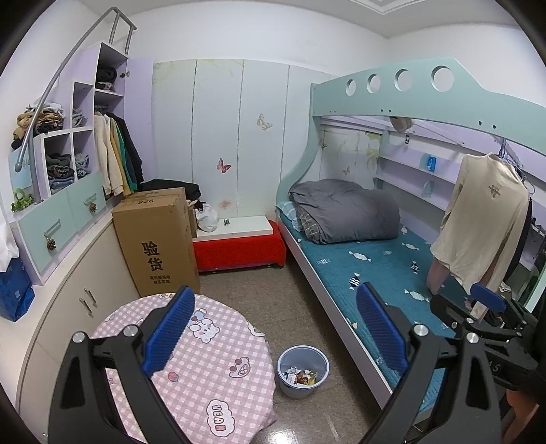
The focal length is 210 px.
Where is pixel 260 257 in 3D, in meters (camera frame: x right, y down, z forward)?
(-0.107, 0.308, 1.809)

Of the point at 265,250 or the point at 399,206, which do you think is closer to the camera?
the point at 265,250

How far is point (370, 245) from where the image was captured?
1524 mm

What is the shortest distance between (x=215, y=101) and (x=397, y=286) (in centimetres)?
191.7

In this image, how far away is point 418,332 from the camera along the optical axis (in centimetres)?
6.5

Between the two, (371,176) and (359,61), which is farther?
(371,176)

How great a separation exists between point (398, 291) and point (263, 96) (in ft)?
5.870

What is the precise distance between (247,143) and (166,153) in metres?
0.715

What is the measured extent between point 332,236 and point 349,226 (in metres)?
0.152

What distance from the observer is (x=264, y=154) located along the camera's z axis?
181.2 cm

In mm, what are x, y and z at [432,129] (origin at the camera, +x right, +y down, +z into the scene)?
(1019, -604, 956)

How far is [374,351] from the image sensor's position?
0.703 metres

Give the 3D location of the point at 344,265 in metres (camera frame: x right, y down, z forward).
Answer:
(0.465, 0.280, 1.293)

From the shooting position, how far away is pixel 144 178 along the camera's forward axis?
152.5 centimetres

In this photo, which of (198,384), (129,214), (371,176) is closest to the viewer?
(198,384)

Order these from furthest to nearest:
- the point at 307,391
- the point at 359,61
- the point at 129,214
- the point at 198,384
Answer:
the point at 359,61 → the point at 129,214 → the point at 307,391 → the point at 198,384

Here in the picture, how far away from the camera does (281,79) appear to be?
1.543 meters

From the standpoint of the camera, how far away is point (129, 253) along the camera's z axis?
1.114m

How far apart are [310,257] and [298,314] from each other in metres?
0.446

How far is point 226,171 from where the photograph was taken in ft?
5.879

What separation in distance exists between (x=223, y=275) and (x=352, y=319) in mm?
1236

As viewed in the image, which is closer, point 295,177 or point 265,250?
point 265,250

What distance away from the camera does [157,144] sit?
1.513m
